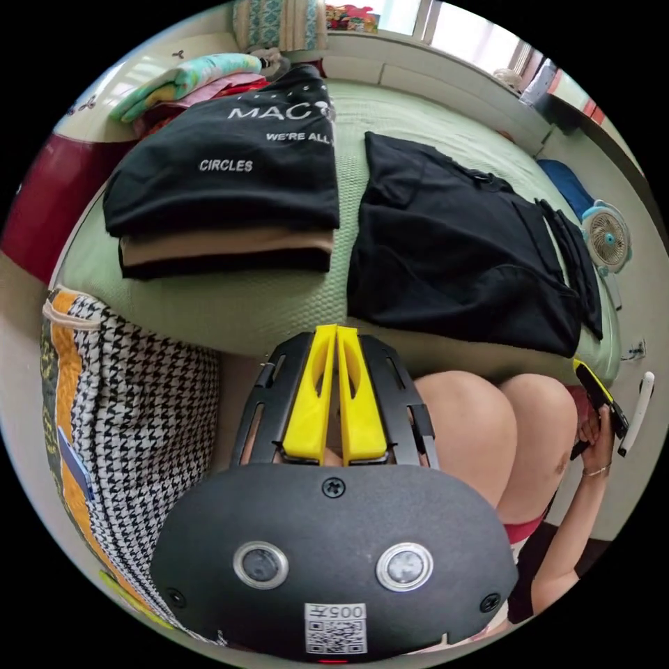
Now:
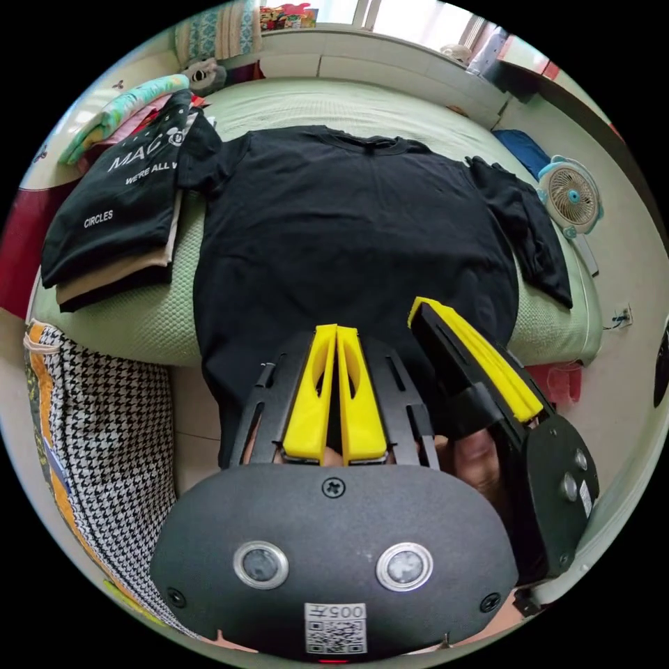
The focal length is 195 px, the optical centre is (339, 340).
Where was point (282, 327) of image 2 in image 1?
[456, 340]
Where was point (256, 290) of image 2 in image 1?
[433, 303]
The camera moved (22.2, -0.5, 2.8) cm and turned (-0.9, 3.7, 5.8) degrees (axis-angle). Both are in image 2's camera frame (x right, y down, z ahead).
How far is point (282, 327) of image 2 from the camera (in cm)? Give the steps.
Match in image 1: (456, 340)
Lens distortion: too large to triangulate
Estimated depth ~ 23.5 cm
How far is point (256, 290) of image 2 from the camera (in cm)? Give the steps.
Match in image 1: (433, 303)
Lens distortion: too large to triangulate
Estimated depth ~ 24.0 cm
